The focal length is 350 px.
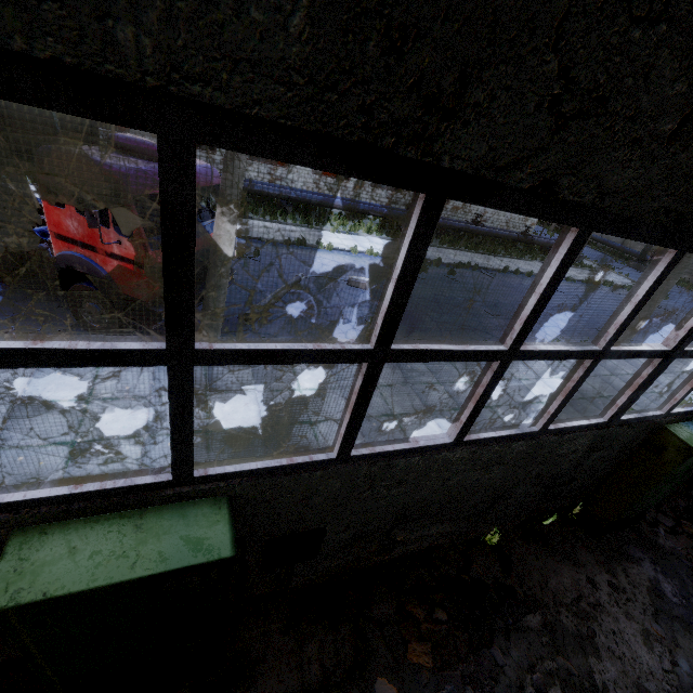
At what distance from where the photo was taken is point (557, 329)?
15344mm

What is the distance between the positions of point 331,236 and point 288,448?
14659 millimetres

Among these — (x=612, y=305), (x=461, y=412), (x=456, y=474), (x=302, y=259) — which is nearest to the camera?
(x=461, y=412)

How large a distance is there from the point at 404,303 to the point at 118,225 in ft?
25.2

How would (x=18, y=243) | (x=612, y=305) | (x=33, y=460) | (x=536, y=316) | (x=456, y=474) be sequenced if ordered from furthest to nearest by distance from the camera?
(x=612, y=305) > (x=18, y=243) > (x=33, y=460) > (x=456, y=474) > (x=536, y=316)

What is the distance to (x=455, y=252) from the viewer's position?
22.6 metres

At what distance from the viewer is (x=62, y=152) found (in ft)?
18.9

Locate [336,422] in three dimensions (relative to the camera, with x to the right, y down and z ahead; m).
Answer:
(-0.22, 1.63, 7.38)

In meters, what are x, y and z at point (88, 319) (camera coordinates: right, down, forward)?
(-5.62, -0.58, 7.55)

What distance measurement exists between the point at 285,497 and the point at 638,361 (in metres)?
17.2

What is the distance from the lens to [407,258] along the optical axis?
2111mm

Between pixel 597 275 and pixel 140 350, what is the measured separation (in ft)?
112

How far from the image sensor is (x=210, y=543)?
8.12 ft

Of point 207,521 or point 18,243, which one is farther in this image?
point 18,243

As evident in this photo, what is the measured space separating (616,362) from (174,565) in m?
16.7

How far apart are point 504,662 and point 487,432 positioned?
3.15 metres

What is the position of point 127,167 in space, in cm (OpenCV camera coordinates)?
(-375, -307, 593)

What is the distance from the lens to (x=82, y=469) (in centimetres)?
524

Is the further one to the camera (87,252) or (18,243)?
(18,243)

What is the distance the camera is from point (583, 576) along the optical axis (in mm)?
5707

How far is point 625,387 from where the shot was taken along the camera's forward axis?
4.48 metres

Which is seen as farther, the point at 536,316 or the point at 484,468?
the point at 484,468

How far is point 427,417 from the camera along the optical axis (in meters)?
8.24
